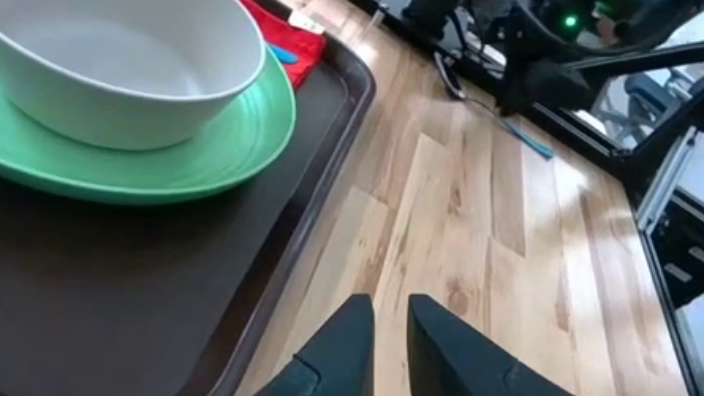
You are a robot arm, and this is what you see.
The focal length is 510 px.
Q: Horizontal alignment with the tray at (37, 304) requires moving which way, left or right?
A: left
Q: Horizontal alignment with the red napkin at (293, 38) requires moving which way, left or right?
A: left
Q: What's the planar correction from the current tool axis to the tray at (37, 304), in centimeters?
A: 15.4 cm to the left, 5.6 cm down
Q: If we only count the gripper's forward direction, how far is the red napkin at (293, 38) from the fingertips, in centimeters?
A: 42.3 cm
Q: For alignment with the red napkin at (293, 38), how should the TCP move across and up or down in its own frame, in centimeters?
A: 6.4 cm to the left, 6.3 cm up
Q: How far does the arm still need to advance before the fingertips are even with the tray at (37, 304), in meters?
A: 0.112 m
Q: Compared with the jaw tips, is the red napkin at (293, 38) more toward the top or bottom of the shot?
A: top
